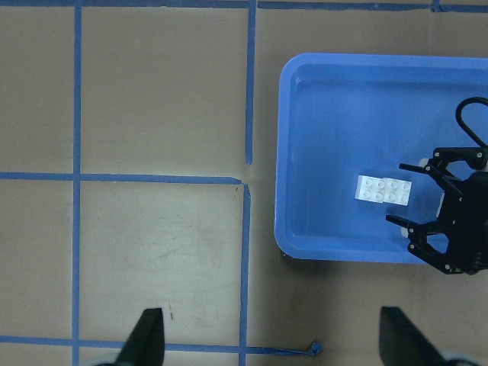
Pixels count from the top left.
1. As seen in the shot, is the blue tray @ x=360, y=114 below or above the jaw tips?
above
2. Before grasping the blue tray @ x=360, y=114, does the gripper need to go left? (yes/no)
no
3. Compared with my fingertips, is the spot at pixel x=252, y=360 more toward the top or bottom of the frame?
bottom
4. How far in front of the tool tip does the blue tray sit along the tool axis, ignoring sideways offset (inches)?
13.4in
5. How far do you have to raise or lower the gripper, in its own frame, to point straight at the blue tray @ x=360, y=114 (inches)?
up by 4.5in
